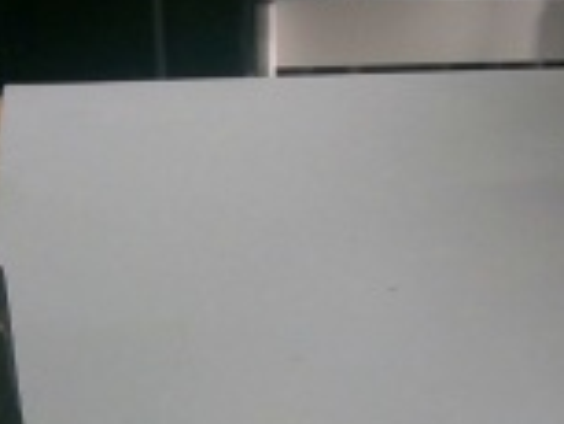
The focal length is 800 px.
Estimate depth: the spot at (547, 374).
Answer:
21.3 centimetres
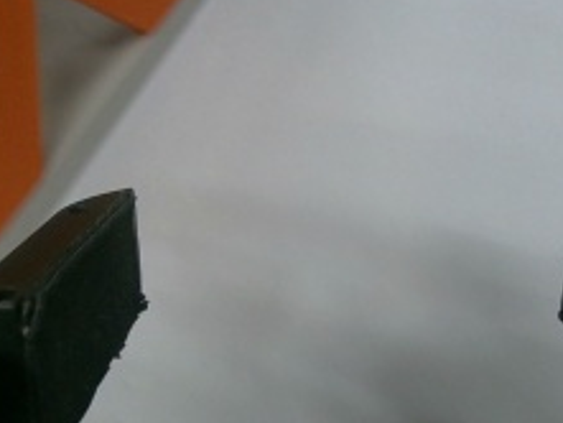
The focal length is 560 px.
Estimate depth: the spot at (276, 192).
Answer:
17.6 centimetres
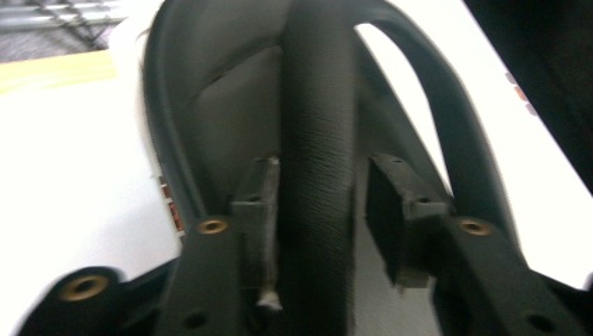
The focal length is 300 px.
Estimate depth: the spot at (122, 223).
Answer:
27.3 centimetres
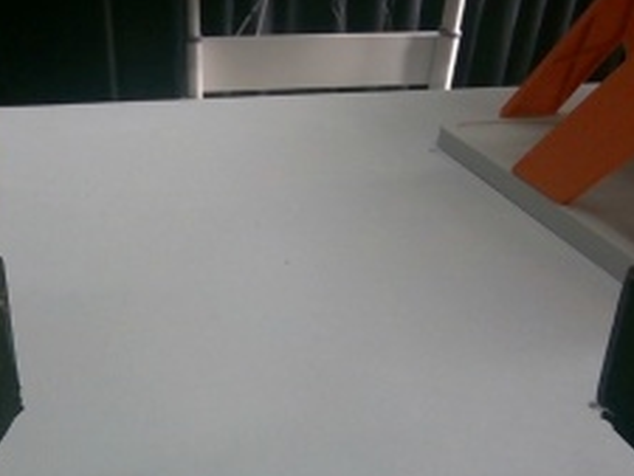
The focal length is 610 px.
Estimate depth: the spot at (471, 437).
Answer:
17.8 centimetres
